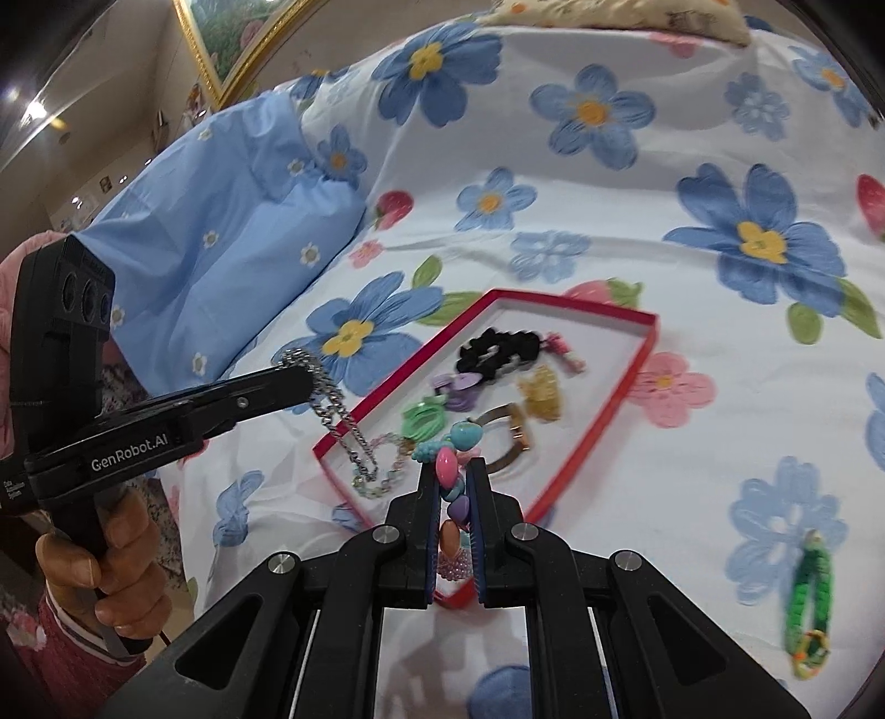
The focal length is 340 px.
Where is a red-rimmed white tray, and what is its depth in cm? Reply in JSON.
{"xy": [613, 338], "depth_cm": 30.2}
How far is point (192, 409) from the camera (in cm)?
9.8
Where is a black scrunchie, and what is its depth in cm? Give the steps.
Location: (524, 345)
Edges: (456, 369), (536, 333)
Apparent size = sqrt((536 - 456)**2 + (369 - 333)**2) = 88 px
Real size ~ 8.6 cm
Depth = focal length * real size / apparent size = 340 * 8.6 / 88 = 33.2 cm
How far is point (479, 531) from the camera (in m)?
0.082
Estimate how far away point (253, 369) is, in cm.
50.8
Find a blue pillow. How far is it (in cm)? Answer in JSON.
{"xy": [228, 225], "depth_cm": 64.1}
